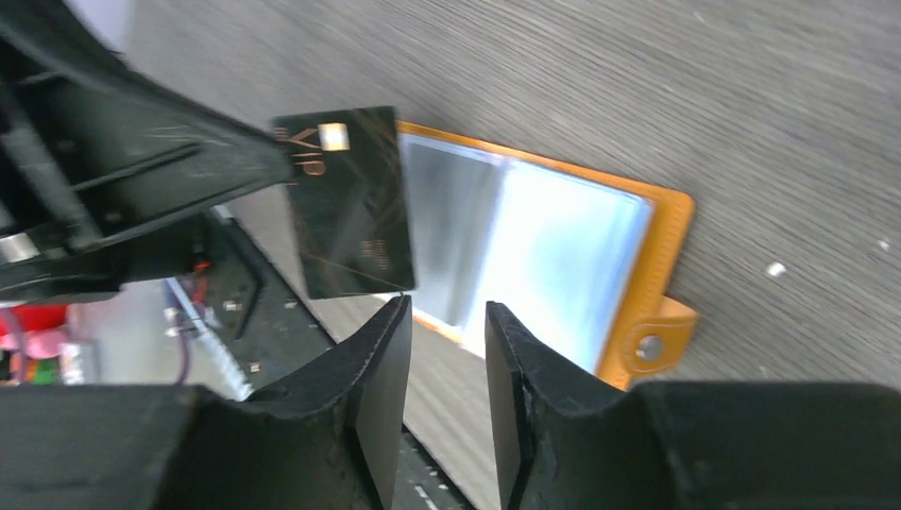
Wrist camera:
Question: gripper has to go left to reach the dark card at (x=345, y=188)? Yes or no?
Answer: yes

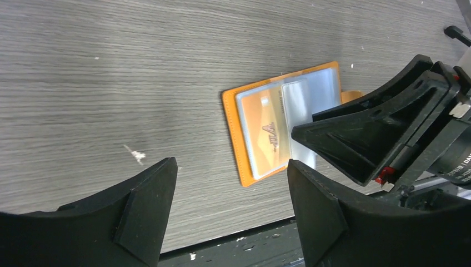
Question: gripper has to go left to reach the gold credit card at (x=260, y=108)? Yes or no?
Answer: no

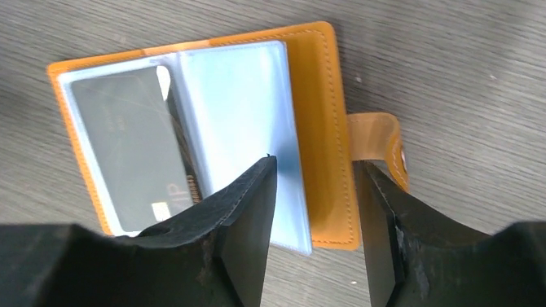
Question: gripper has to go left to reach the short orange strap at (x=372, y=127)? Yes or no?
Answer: no

